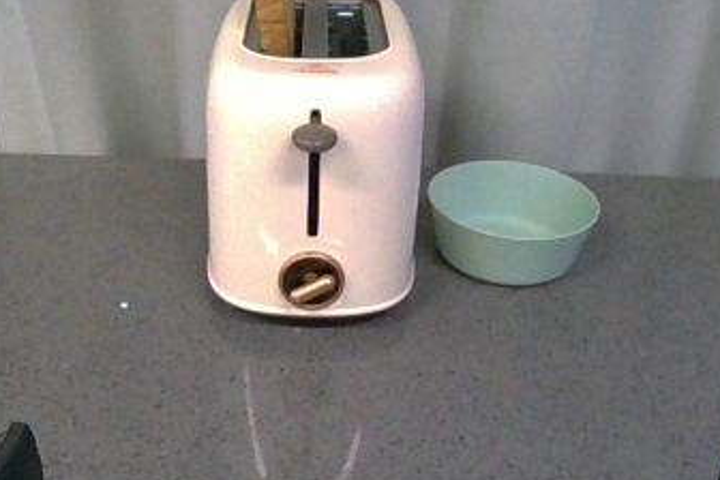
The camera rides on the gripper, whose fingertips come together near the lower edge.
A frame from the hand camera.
The approach-axis offset between the TCP and the glossy cream plastic toaster seen at (x=313, y=163) is 14.2 inches.
